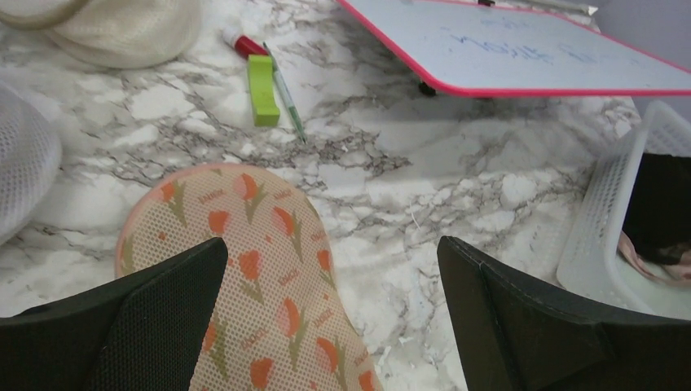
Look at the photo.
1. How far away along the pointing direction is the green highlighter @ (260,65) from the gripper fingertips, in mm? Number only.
283
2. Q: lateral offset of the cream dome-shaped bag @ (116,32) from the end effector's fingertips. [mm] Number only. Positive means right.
-201
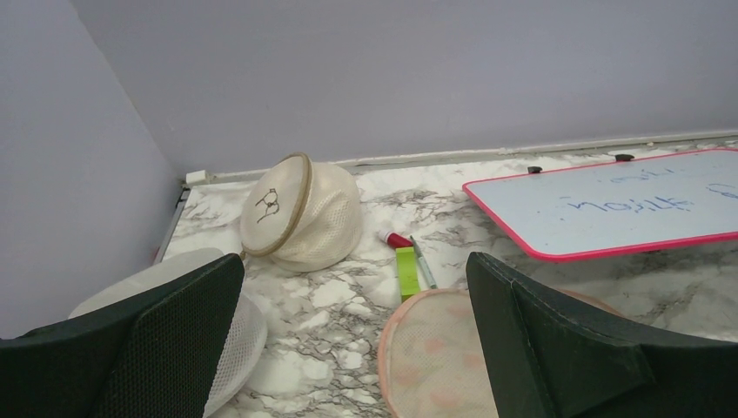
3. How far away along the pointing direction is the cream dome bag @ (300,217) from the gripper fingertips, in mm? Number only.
218
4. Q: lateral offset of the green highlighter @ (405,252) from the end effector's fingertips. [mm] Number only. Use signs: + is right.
56
